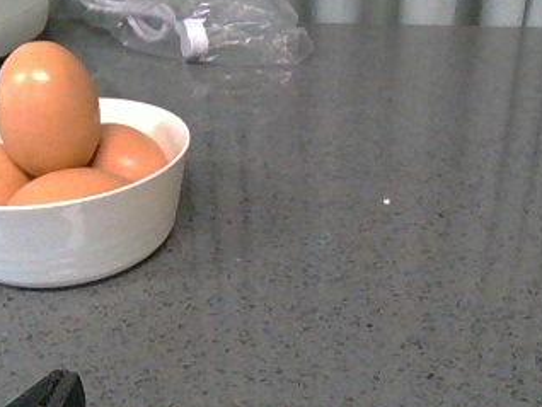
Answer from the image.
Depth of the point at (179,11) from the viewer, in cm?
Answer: It's 61 cm away.
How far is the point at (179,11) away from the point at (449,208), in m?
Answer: It comes to 0.35 m.
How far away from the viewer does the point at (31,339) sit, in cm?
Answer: The point at (31,339) sits about 26 cm away.
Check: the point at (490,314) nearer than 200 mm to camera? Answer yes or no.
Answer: No
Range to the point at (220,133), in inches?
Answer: That's 17 in.
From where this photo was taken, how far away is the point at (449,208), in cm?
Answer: Approximately 35 cm.
